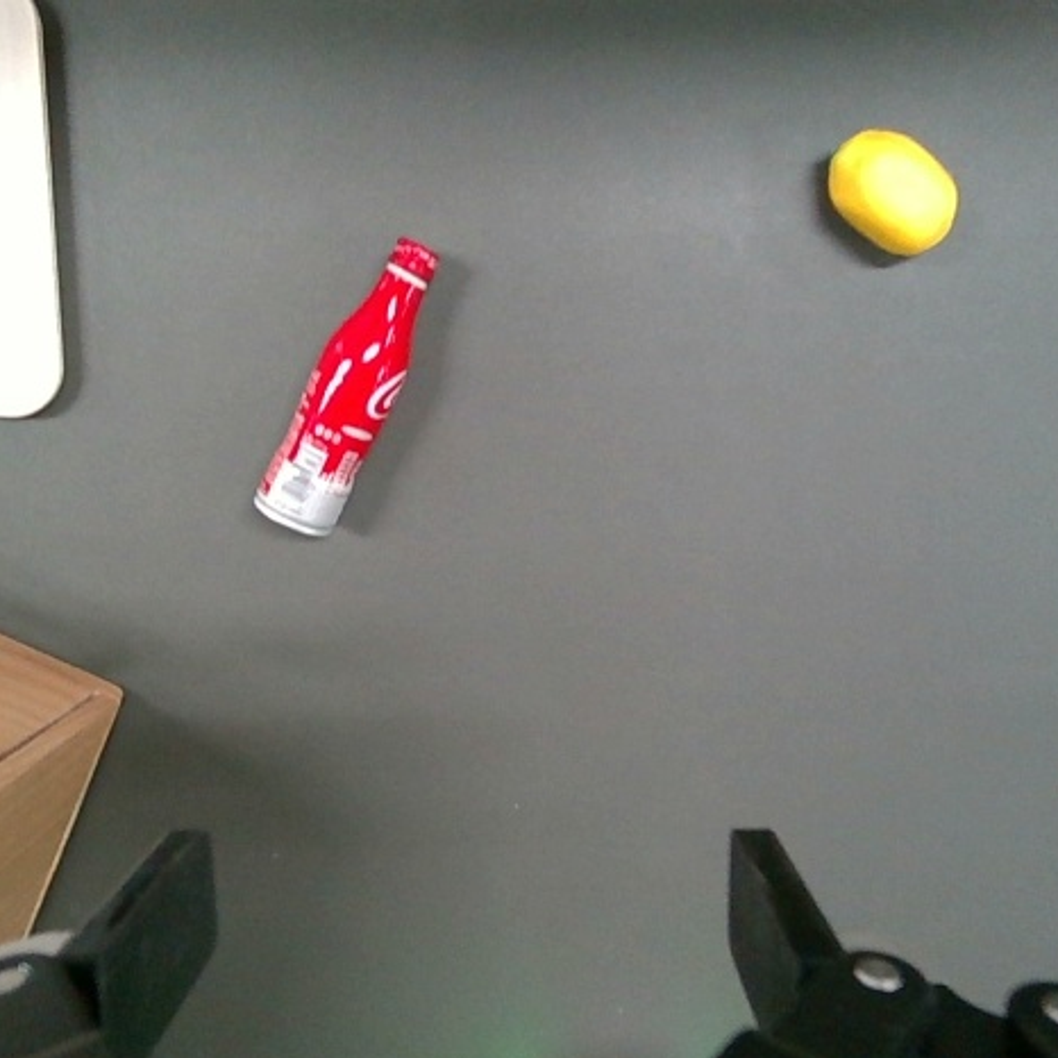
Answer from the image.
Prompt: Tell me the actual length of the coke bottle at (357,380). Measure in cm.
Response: 19 centimetres

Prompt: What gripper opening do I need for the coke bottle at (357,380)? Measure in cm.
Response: 5 centimetres

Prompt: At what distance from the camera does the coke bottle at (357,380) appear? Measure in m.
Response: 0.52 metres

